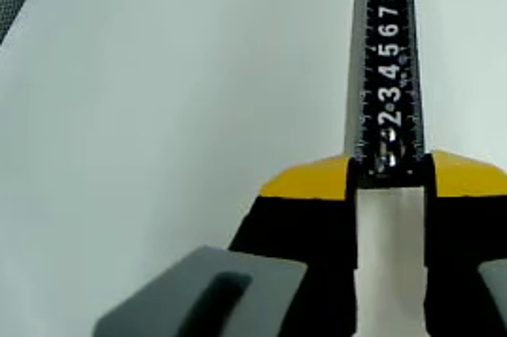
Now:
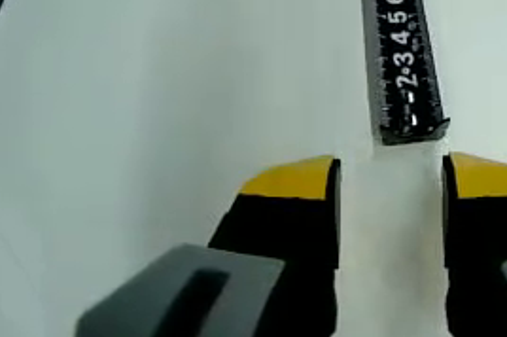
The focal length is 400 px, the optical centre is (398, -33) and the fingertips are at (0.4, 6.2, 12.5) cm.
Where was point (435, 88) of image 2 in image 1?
[420, 126]
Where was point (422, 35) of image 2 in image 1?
[412, 69]
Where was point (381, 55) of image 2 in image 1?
[364, 89]
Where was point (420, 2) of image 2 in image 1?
[414, 35]
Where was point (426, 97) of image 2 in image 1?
[408, 137]
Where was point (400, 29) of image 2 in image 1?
[389, 62]
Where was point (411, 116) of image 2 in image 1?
[389, 156]
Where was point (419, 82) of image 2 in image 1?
[402, 120]
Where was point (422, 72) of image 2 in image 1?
[408, 110]
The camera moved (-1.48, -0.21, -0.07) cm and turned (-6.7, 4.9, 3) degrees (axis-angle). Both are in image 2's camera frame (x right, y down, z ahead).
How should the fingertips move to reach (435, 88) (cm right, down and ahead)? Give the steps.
Match in image 1: (420, 126)
Lens distortion: small
Without the rotation = (420, 126) rotated by (6.7, -4.9, -3) degrees = (392, 73)
Shift in x = 392 - 435 = -43 px
Pixels from centre = 392 - 398 = -6 px
Depth = (focal length * move right - pixels from centre * move ahead) / shift = (400 * (-1.48) - (-6) * (-0.07)) / (-43) = (-592 - 0.42) / (-43) = -592.42 / (-43) = 13.8 cm
Right of the camera = (x - centre x) * depth / focal length = (435 - 398) * 13.8 / 400 = 1.3 cm
Down from the camera = (y - centre y) * depth / focal length = (88 - (-33)) * 13.8 / 400 = 4.2 cm
Offset = (right, down, depth) - fingertips = (1.3, 4.2, 13.8) - (0.4, 6.2, 12.5) = (0.9, -2.0, 1.3) cm
Would closing now pinch that exact spot? no
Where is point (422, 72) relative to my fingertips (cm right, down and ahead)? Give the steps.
Match in image 1: (408, 110)
Lens distortion: small
Without the rotation = (408, 110) rotated by (6.7, -4.9, -3) degrees = (380, 59)
Shift in x = 380 - 422 = -42 px
Pixels from centre = 380 - 398 = -18 px
Depth = (focal length * move right - pixels from centre * move ahead) / shift = (400 * (-1.48) - (-18) * (-0.07)) / (-42) = (-592 - 1.26) / (-42) = -593.26 / (-42) = 14.1 cm
Right of the camera = (x - centre x) * depth / focal length = (422 - 398) * 14.1 / 400 = 0.8 cm
Down from the camera = (y - centre y) * depth / focal length = (72 - (-33)) * 14.1 / 400 = 3.7 cm
Offset = (right, down, depth) - fingertips = (0.8, 3.7, 14.1) - (0.4, 6.2, 12.5) = (0.4, -2.5, 1.6) cm
Would closing now pinch that exact spot? no
